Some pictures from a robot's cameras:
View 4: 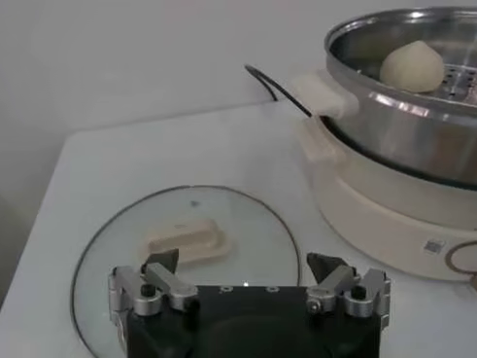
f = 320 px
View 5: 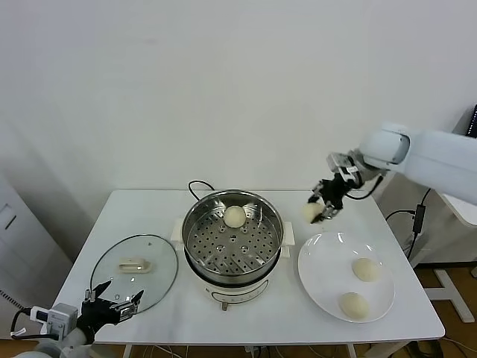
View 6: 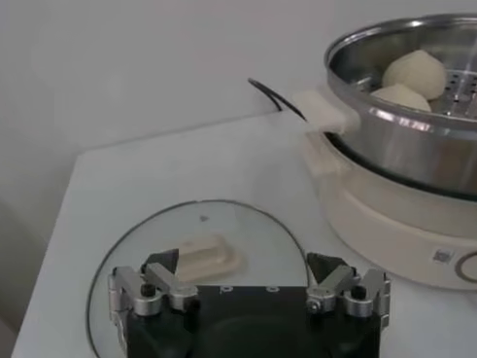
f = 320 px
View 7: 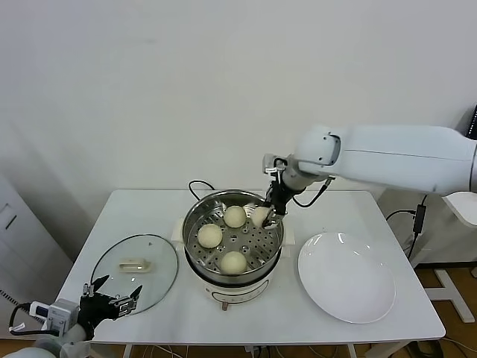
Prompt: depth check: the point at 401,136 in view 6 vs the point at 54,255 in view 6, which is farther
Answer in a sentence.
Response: Of the point at 401,136 in view 6 and the point at 54,255 in view 6, the camera is farther from the point at 54,255 in view 6.

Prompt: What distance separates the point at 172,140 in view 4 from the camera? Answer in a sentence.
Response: From the lens, the point at 172,140 in view 4 is about 59.6 centimeters away.

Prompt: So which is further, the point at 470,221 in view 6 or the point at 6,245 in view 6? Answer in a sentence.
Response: Looking at the point at 470,221 in view 6 and the point at 6,245 in view 6, the one further back is the point at 6,245 in view 6.

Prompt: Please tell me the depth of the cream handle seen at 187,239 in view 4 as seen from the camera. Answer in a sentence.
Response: Measured from the camera, the cream handle seen at 187,239 in view 4 is 37.3 centimeters away.

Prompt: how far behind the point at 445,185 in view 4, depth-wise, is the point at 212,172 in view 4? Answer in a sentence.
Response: The extra depth of the point at 212,172 in view 4 over the point at 445,185 in view 4 is 24.0 centimeters.

